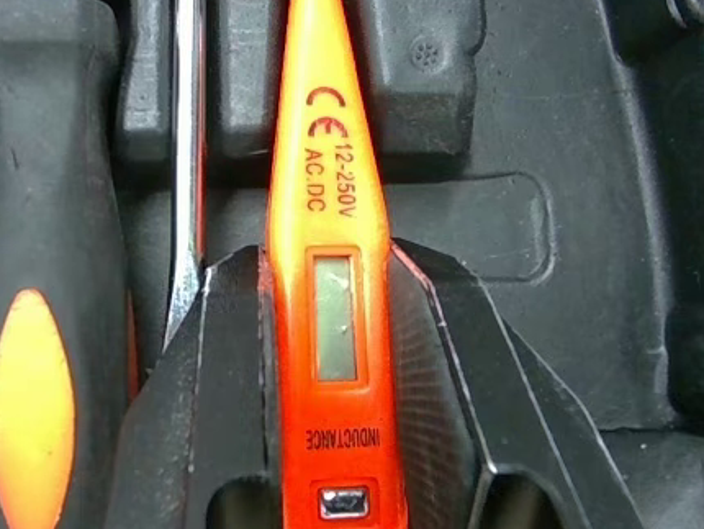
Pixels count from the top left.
<question>Distance of the orange voltage tester pen at <333, 167> from the lens?</question>
<answer>Roughly 95 mm</answer>
<question>In the actual world, the orange voltage tester pen at <333, 167> is how far from the black-and-orange screwdriver at <38, 300>?</question>
<answer>Roughly 45 mm</answer>
<question>Camera distance of the black-and-orange screwdriver at <38, 300>?</question>
<answer>Roughly 84 mm</answer>
<question>Tell me: the spot at <333, 382> or the spot at <663, 210>, which is nearer the camera?</question>
<answer>The spot at <333, 382></answer>
<question>quick q: the spot at <509, 143> under 150 mm from the cam? (Y/N)</question>
<answer>Y</answer>
